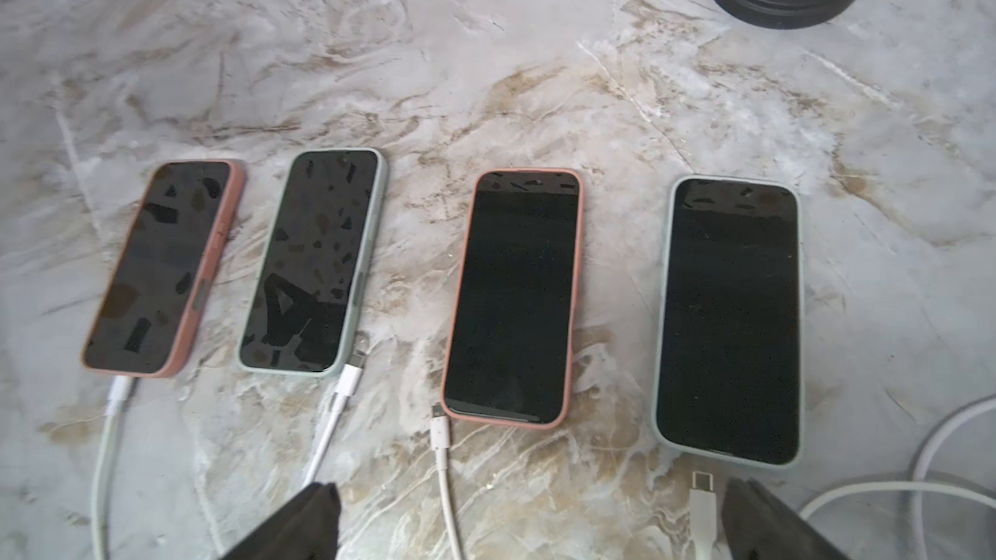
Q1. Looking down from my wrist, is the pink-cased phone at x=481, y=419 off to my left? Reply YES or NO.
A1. YES

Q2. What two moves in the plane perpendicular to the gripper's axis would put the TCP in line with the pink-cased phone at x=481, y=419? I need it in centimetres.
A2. 3.2 centimetres to the left, 8.3 centimetres down

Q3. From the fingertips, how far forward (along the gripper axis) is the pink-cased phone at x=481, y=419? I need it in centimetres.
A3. 10.6 centimetres

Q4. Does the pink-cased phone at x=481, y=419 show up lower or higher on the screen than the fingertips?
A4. higher

